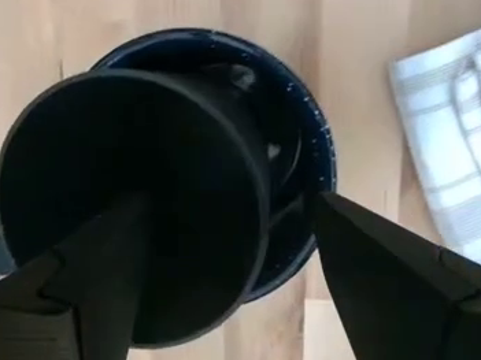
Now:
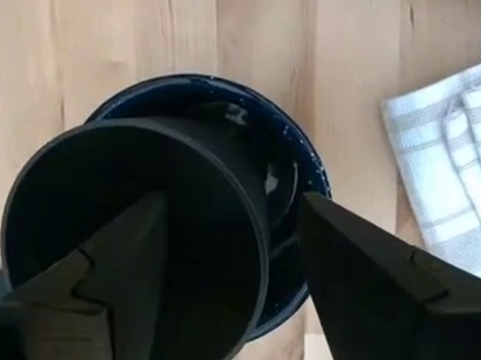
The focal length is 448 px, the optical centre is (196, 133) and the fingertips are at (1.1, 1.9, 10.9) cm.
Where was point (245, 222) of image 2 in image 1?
[246, 185]
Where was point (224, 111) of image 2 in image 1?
[228, 75]
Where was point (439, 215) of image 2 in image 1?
[444, 181]
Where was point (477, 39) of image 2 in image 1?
out of view
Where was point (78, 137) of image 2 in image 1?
[74, 87]
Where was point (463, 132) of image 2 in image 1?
[474, 94]
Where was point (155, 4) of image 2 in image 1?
out of view
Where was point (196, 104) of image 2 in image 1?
[198, 65]
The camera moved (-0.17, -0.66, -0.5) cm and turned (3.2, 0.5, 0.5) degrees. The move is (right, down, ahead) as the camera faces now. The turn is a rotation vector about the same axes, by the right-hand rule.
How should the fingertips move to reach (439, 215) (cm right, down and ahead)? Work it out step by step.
Same point in image 1: (444, 181)
Lens distortion: small, but the parallax is too slight for a reliable depth
Estimated depth ≈ 21.7 cm
Right of the camera = (x - centre x) · depth / focal length = (439 - 196) · 21.7 / 448 = 11.8 cm
Down from the camera = (y - centre y) · depth / focal length = (215 - 133) · 21.7 / 448 = 4.0 cm
From the fingertips = (right, down, depth) - fingertips = (11.8, 4.0, 21.7) - (1.1, 1.9, 10.9) = (10.7, 2.1, 10.8) cm
Is that point where the fingertips would close? no
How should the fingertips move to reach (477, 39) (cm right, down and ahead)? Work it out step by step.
Same point in image 1: out of view, so can't triangulate
Estimated depth ≈ 21.4 cm
Right of the camera ≈ 13.6 cm
Down from the camera ≈ -4.6 cm
From the fingertips = (right, down, depth) - fingertips = (13.6, -4.6, 21.4) - (1.1, 1.9, 10.9) = (12.5, -6.5, 10.5) cm
Is that point where the fingertips would close? no
